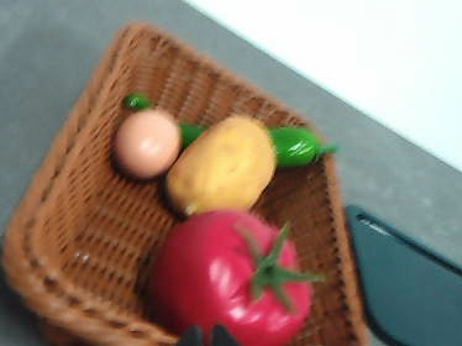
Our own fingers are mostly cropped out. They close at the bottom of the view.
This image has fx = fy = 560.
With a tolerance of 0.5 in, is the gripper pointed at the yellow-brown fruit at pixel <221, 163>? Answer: No
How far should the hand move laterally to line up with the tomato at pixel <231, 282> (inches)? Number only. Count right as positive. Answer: 0.4
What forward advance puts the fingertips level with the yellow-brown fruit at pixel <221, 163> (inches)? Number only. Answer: 9.1
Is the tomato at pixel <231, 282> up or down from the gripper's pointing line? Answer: down
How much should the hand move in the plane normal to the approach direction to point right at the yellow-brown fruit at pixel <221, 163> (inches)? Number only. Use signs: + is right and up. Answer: (0.3, -1.0)
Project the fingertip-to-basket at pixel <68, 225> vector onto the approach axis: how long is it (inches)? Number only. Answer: 6.8
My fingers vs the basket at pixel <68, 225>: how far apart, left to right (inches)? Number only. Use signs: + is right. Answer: -3.0
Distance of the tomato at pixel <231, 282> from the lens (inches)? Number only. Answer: 10.5
